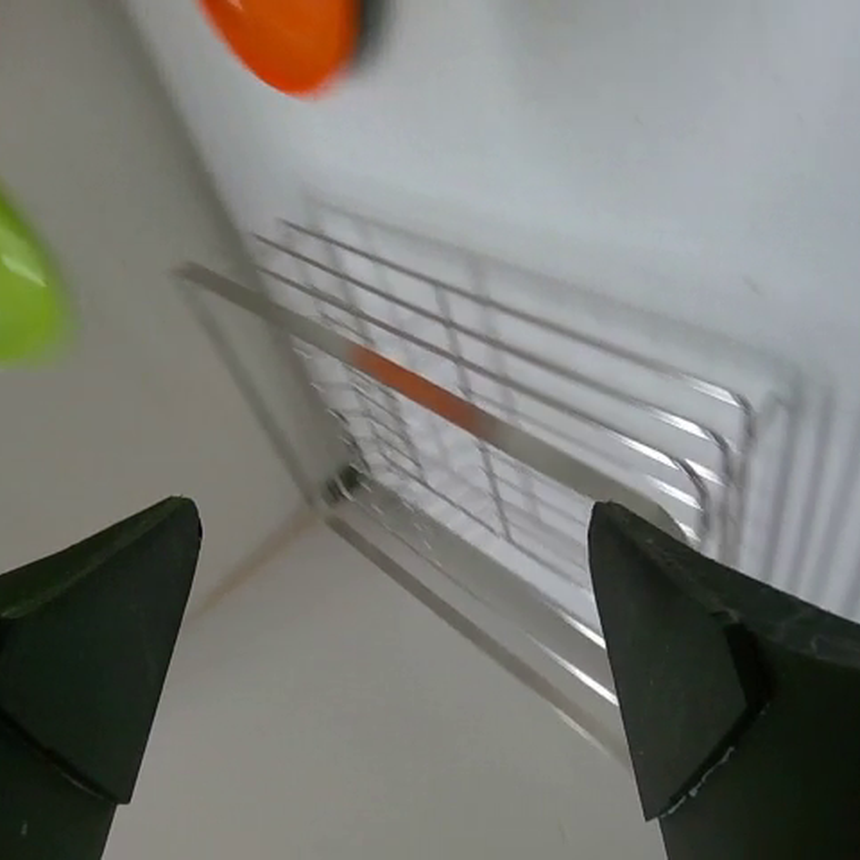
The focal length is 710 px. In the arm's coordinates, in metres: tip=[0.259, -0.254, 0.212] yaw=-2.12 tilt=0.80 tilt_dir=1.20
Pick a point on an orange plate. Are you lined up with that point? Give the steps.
Orange plate: pixel (294, 43)
Spot straight below the gripper: (846, 116)
Gap right in the picture ≈ -0.286 m
Gap up in the picture ≈ -0.083 m, after correcting for the viewing angle (in raw pixels, the point is above the landing spot)
Picture right, in the arm's axes = (cos(yaw), sin(yaw)) = (cos(-2.12), sin(-2.12)) = (-0.522, -0.853)
Picture up, in the arm's axes = (-sin(yaw), cos(yaw)) = (0.853, -0.522)
Move = gap right × picture right + gap up × picture up = -0.286 × (-0.522, -0.853) + (-0.083) × (0.853, -0.522) = (0.078, 0.287) m
Target = tip + move = (0.259, -0.254) + (0.078, 0.287) = (0.337, 0.033) m
Distance to move = √(0.078² + 0.287²) = 0.297 m
Lined up (within 0.02 m)? 0.297 ≥ 0.02, so no
